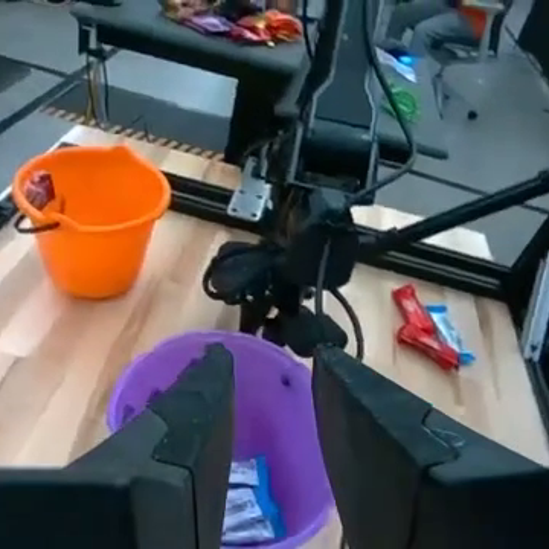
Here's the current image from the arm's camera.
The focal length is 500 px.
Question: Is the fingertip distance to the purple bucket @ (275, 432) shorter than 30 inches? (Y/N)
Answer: Y

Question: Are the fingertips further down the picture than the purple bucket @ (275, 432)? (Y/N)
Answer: N

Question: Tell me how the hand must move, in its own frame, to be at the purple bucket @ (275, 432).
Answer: right: 1.2 inches, down: 8.9 inches and forward: 10.9 inches

